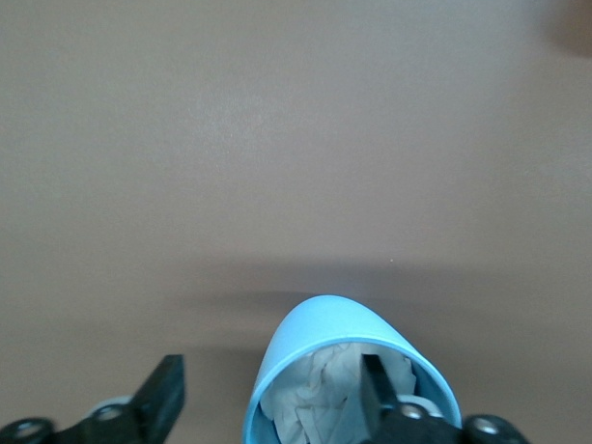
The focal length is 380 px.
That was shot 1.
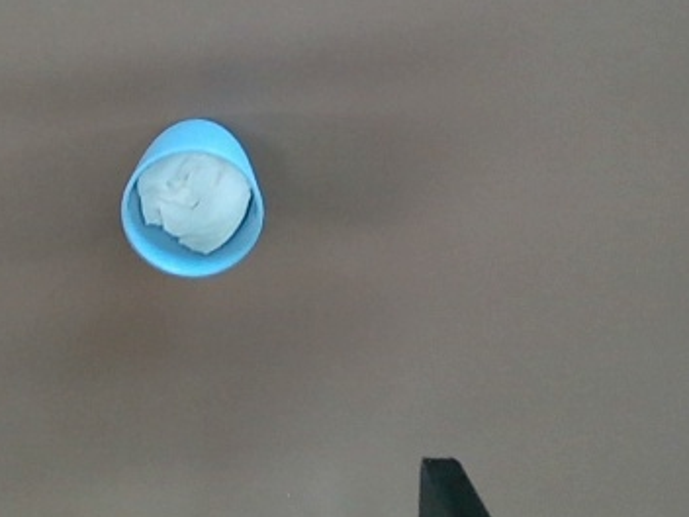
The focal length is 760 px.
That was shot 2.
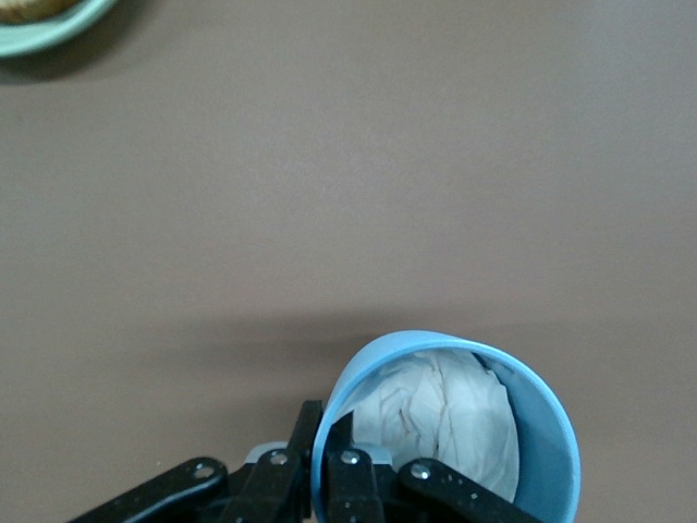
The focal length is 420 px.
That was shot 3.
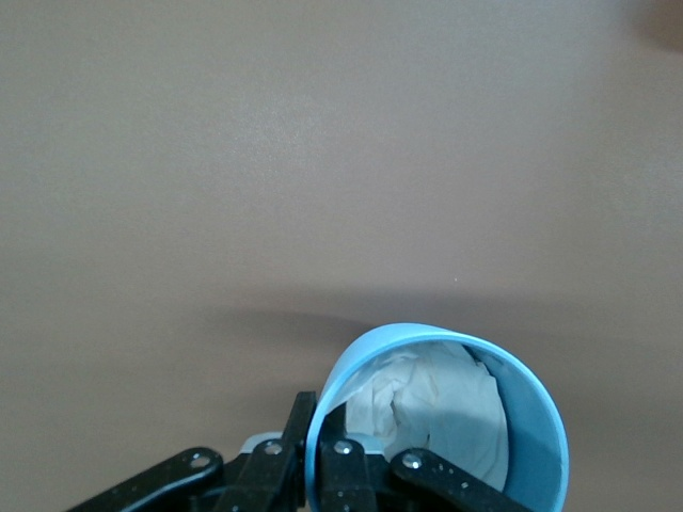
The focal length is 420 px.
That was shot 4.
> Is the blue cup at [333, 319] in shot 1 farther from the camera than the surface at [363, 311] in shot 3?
no
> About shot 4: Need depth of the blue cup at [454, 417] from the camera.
about 16.2 centimeters
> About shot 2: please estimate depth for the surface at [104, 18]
about 45.8 centimeters
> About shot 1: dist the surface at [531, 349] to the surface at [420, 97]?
about 17.5 centimeters
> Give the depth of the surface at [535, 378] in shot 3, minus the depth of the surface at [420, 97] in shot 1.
-8.2 centimeters
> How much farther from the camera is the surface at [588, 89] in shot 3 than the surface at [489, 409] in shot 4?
8.6 centimeters
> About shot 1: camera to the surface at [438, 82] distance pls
about 22.6 centimeters
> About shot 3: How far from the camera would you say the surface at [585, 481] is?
about 26.5 centimeters
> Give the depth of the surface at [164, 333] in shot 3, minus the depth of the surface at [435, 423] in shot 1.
15.0 centimeters
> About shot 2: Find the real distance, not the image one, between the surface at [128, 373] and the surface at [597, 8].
about 42.2 centimeters
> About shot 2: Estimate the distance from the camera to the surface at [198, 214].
about 44.8 centimeters
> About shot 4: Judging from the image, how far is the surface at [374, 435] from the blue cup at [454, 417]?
about 3.3 centimeters
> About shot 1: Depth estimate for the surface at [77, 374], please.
about 23.4 centimeters
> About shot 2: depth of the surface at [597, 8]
about 50.9 centimeters
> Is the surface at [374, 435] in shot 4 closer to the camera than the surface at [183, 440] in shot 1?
yes
